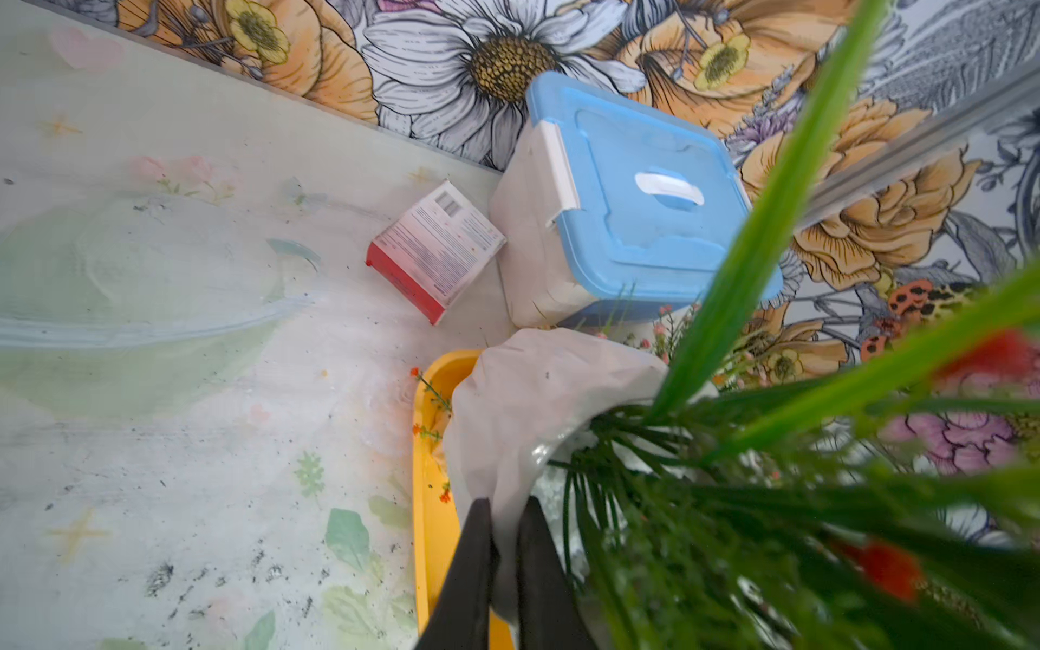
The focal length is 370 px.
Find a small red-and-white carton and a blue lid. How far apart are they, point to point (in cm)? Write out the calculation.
Small red-and-white carton: pixel (442, 242), depth ≈ 41.5 cm
Blue lid: pixel (651, 231), depth ≈ 36.9 cm
Offset across the image ≈ 22.1 cm
Depth offset = 41.5 − 36.9 = 4.6 cm
Total distance = √(offset across the image² + depth offset²) = √(22.1² + 4.6²) = 22.6 cm
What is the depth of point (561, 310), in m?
0.405
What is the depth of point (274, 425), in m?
0.319
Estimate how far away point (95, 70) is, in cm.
35.5
